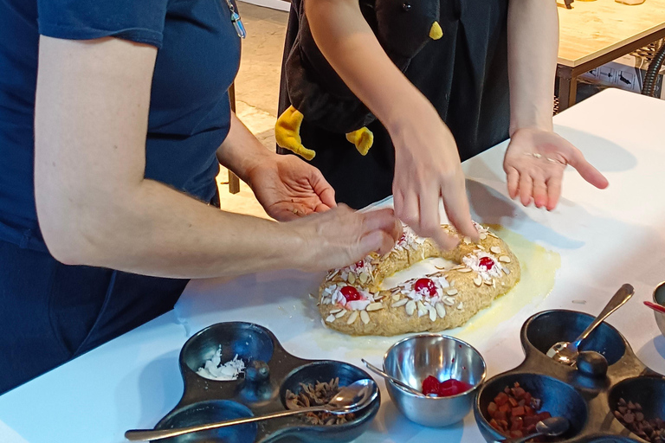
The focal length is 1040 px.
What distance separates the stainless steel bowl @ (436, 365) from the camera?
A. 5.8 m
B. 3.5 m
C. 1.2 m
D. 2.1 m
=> C
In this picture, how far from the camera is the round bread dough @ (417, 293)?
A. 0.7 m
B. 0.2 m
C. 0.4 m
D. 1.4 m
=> D
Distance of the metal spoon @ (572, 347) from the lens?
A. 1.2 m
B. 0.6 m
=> A
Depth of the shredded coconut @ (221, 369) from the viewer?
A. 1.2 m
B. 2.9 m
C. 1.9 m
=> A
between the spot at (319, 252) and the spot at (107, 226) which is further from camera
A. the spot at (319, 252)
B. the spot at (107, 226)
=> A
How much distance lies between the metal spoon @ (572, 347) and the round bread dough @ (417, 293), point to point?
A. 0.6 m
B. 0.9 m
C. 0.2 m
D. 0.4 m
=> C
